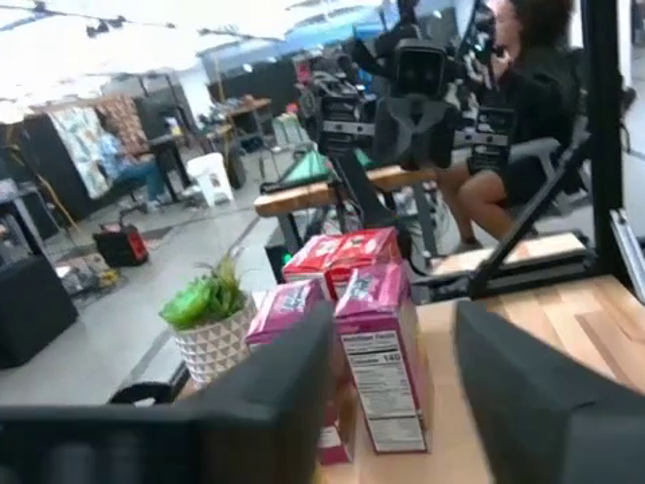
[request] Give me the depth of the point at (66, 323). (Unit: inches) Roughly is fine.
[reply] Roughly 142 in
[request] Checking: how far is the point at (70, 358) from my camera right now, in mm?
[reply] Roughly 3116 mm
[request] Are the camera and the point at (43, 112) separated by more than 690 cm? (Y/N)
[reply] N
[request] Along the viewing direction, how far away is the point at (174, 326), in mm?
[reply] Roughly 667 mm
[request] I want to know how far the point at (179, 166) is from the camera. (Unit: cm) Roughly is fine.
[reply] Roughly 584 cm
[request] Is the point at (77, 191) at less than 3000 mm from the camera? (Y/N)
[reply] N
